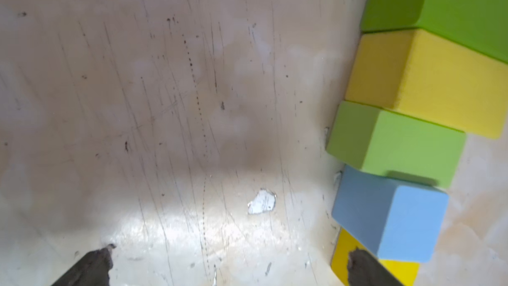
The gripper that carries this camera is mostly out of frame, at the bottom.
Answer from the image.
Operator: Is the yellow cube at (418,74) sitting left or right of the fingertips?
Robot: For the yellow cube at (418,74), it's right.
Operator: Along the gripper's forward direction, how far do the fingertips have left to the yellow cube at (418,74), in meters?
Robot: 0.035 m.
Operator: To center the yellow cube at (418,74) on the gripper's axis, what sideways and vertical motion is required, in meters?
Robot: Shift 0.072 m right and 0.052 m up.
